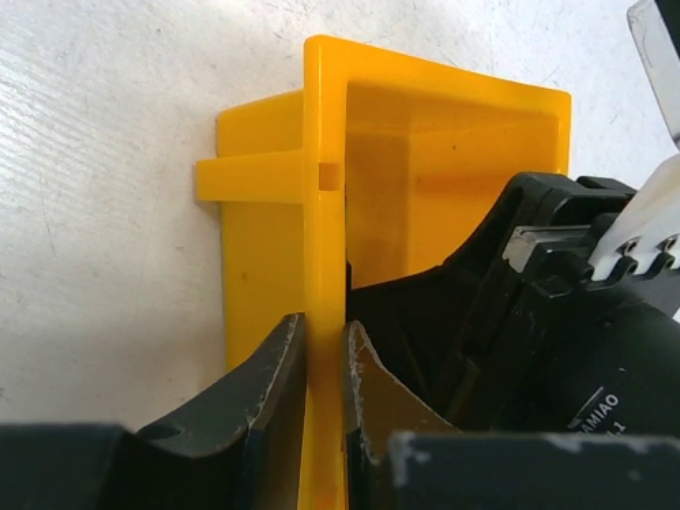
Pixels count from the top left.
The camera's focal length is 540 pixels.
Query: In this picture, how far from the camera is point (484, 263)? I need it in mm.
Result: I'd estimate 159 millimeters.
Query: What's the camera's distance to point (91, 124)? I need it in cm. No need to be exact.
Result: Depth: 17 centimeters.
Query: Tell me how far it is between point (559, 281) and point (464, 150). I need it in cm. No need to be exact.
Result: It's about 12 centimeters.
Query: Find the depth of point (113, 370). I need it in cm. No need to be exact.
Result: Somewhere near 18 centimeters.
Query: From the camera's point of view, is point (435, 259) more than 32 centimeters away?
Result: No.
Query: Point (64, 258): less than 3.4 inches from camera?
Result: No.
